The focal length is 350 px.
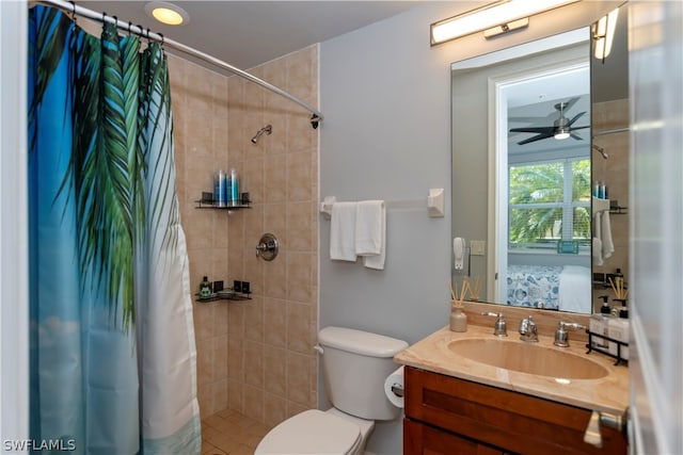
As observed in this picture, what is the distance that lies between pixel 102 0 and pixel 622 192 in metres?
2.36

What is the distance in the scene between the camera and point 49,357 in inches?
34.1

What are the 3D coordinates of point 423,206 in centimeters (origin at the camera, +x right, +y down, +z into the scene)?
(39, -10, 165)

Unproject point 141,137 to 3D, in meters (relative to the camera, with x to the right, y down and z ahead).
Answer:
(-0.63, -0.28, 1.09)

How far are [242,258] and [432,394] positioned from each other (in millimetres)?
1588

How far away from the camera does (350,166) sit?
189 centimetres

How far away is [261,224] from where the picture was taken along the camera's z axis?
7.33 ft

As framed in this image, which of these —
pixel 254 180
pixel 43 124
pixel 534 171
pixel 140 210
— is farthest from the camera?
pixel 254 180

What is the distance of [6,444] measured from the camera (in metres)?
0.46

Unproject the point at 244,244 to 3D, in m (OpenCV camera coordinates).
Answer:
(-0.65, 0.11, 2.33)

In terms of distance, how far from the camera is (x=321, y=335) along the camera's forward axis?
1.76m

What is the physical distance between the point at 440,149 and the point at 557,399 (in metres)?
1.08

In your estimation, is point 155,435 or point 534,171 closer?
point 155,435

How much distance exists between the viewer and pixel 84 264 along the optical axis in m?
0.93

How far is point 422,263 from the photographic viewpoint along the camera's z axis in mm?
1661

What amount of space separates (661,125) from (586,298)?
1.18 metres

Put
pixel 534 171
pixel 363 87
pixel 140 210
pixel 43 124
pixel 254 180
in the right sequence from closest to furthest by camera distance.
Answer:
pixel 43 124 < pixel 140 210 < pixel 534 171 < pixel 363 87 < pixel 254 180

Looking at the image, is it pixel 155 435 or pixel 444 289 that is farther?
pixel 444 289

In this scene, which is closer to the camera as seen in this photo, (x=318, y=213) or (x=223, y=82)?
(x=318, y=213)

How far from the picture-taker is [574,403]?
897 mm

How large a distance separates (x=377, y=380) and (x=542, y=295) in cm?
79

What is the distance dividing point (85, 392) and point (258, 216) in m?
1.41

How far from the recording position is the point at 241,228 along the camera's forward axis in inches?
92.6
